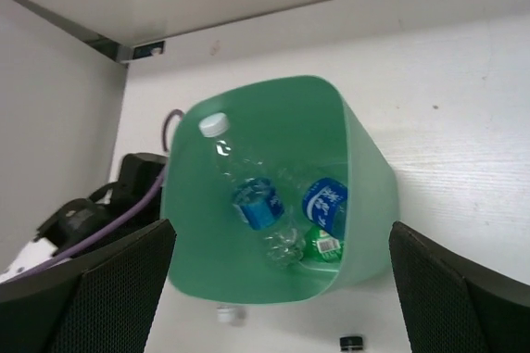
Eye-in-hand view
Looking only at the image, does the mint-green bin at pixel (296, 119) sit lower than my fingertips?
no
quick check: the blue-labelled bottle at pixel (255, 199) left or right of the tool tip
left
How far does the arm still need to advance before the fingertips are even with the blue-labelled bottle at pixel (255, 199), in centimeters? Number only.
18.6
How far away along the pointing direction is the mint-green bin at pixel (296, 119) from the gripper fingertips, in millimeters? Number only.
248
